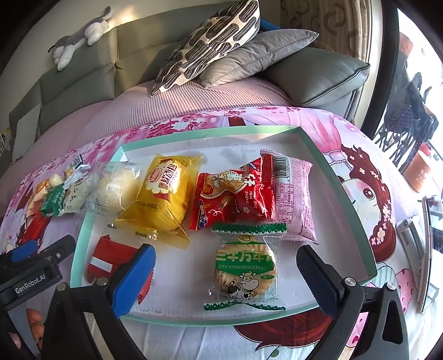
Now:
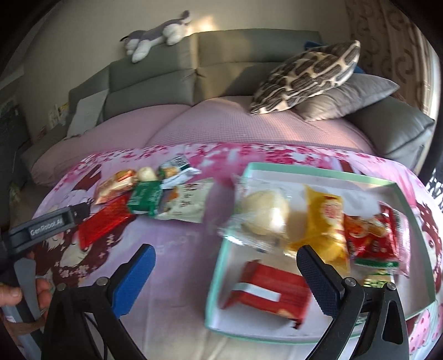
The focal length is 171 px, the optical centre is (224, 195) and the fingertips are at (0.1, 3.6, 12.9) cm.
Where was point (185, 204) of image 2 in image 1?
[72, 198]
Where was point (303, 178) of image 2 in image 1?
[173, 145]
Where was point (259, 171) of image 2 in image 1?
[129, 151]
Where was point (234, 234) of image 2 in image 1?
[90, 216]
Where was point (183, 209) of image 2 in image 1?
[72, 203]
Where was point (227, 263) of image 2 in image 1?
[93, 241]
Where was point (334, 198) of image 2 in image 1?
[170, 159]
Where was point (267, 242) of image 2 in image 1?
[113, 217]
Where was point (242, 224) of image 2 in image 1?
[95, 205]
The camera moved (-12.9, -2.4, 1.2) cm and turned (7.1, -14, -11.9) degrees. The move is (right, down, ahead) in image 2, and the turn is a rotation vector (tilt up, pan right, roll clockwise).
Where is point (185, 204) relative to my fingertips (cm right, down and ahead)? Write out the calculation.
In image 1: (72, 198)
Lens distortion: too large to triangulate
Estimated depth ≈ 22.6 cm
Right of the camera = (x - centre x) · depth / focal length = (185 - 224) · 22.6 / 171 = -5.2 cm
Down from the camera = (y - centre y) · depth / focal length = (204 - 195) · 22.6 / 171 = 1.2 cm
From the fingertips = (right, down, depth) - fingertips = (-5.2, 1.2, 22.6) - (0.1, 3.6, 12.9) = (-5.3, -2.4, 9.7) cm
Between the fingers? no
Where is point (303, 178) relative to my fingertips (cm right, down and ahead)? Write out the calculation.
In image 1: (173, 145)
Lens distortion: too large to triangulate
Estimated depth ≈ 25.0 cm
Right of the camera ≈ 12.6 cm
Down from the camera ≈ -2.8 cm
From the fingertips = (right, down, depth) - fingertips = (12.6, -2.8, 25.0) - (0.1, 3.6, 12.9) = (12.5, -6.4, 12.1) cm
Between the fingers? no
